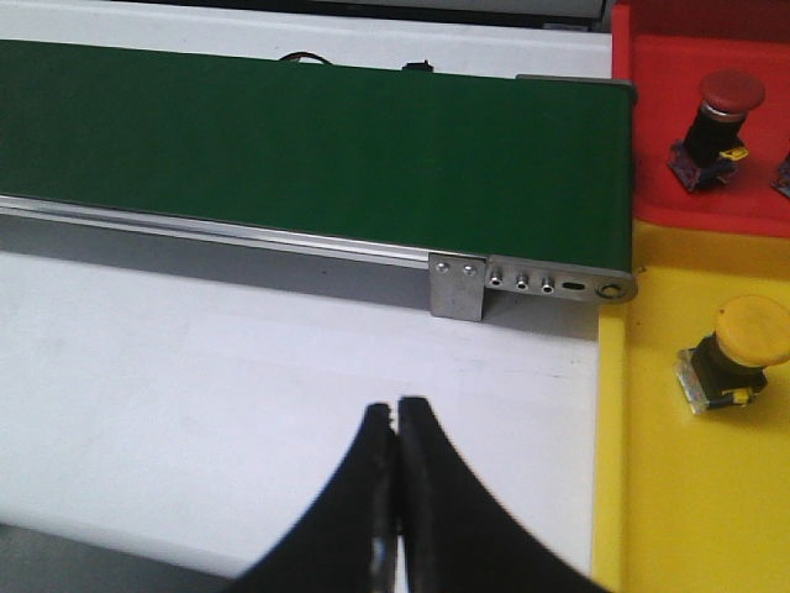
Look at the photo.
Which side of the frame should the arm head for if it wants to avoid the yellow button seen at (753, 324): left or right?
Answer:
Left.
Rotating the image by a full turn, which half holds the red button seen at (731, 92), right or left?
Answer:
Right.
